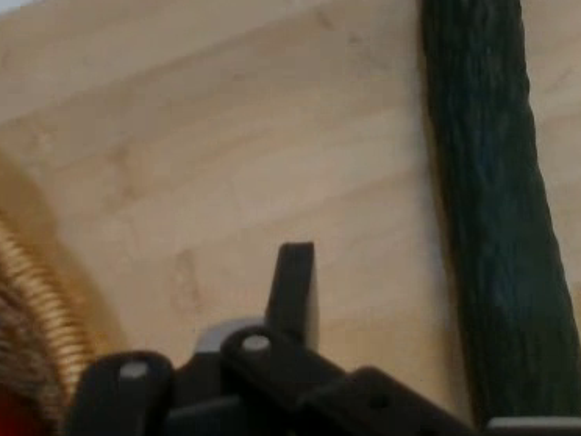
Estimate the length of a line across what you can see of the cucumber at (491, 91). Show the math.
Actual size ≈ 3.5 cm
Edges: (426, 102), (528, 85)
Size in the image = √((528 − 426)² + (102 − 85)²) = 103 px
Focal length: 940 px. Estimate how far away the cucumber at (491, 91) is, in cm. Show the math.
Distance from the camera = focal length × actual size ÷ size in the image = 940 × 3.5 ÷ 103 = 31.9 cm
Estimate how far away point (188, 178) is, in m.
0.36
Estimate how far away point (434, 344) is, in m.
0.34
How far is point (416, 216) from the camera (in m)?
0.35
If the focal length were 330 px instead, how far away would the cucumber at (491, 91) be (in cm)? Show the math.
Distance from the camera = focal length × actual size ÷ size in the image = 330 × 3.5 ÷ 103 = 11.2 cm
